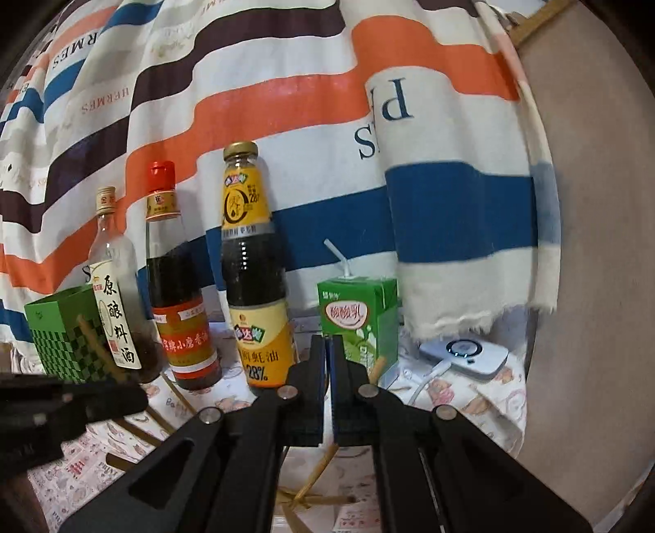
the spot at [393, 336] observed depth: 21.6 centimetres
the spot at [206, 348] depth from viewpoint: 24.9 centimetres
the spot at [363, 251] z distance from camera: 25.0 centimetres
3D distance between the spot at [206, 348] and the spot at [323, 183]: 21.5 centimetres
